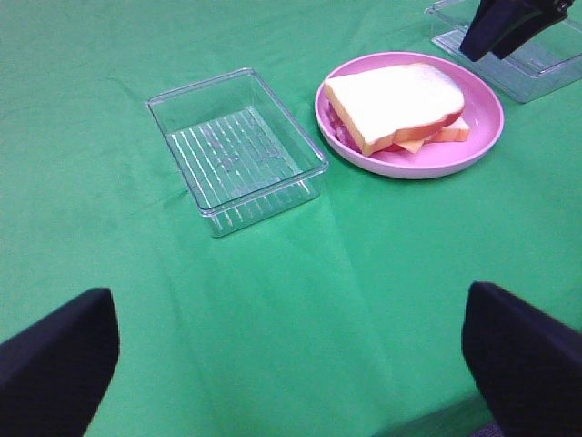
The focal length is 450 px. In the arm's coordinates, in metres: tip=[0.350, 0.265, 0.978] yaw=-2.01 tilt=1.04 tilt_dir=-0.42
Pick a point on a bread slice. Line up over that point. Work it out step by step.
Bread slice: at (386, 105)
Going straight down, the gripper lands: below the picture
Offset right in the picture ≈ 0.108 m
Offset up in the picture ≈ 0.348 m
Picture right, in the arm's axes = (cos(yaw), sin(yaw)) = (cos(-2.01), sin(-2.01)) = (-0.425, -0.905)
Picture up, in the arm's axes = (-sin(yaw), cos(yaw)) = (0.905, -0.425)
Move = offset right · picture right + offset up · picture up = 0.108 · (-0.425, -0.905) + 0.348 · (0.905, -0.425) = (0.269, -0.246) m
Goal = tip + move = (0.350, 0.265) + (0.269, -0.246) = (0.619, 0.019) m
Length of the move = √(0.269² + (-0.246)²) = 0.365 m
Lined up before moving (within 0.02 m)? 0.365 ≥ 0.02, so no
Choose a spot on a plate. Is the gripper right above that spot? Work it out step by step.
Plate: at (437, 159)
Going straight down, the gripper lands: below the picture
Offset right in the picture ≈ 0.161 m
Offset up in the picture ≈ 0.292 m
Picture right, in the arm's axes = (cos(yaw), sin(yaw)) = (cos(-2.01), sin(-2.01)) = (-0.425, -0.905)
Picture up, in the arm's axes = (-sin(yaw), cos(yaw)) = (0.905, -0.425)
Move = offset right · picture right + offset up · picture up = 0.161 · (-0.425, -0.905) + 0.292 · (0.905, -0.425) = (0.196, -0.270) m
Goal = tip + move = (0.350, 0.265) + (0.196, -0.270) = (0.546, -0.005) m
Length of the move = √(0.196² + (-0.270)²) = 0.334 m
Lined up (within 0.02 m)? 0.334 ≥ 0.02, so no
